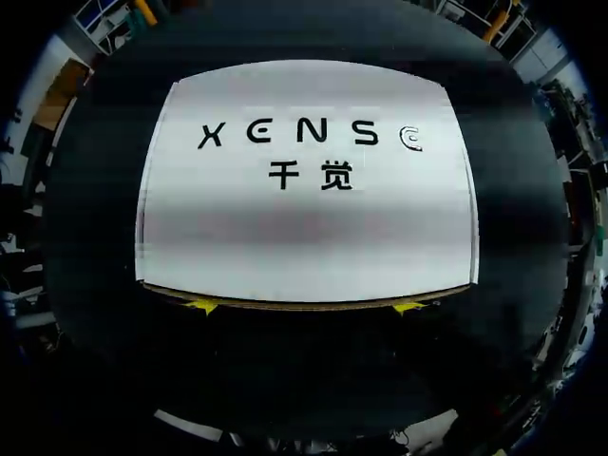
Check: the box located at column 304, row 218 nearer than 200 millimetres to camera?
yes
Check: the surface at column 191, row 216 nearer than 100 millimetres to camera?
yes
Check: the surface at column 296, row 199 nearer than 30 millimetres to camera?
no
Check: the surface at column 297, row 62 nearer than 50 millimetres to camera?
no
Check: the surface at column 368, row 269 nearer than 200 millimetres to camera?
yes
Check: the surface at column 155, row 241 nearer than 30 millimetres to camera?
no
